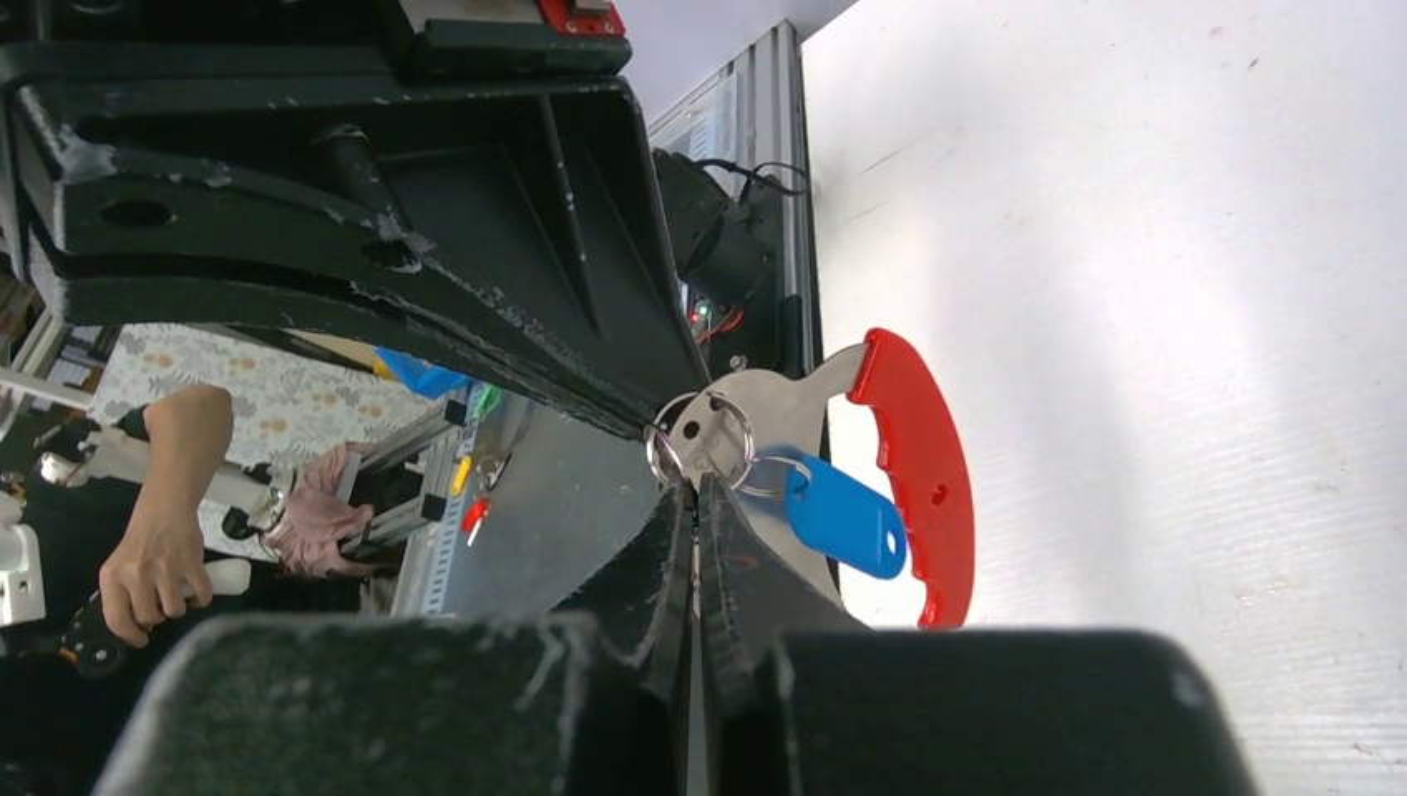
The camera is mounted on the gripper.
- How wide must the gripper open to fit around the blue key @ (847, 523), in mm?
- It measures about 21 millimeters.
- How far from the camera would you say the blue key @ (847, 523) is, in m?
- 0.179 meters or so.
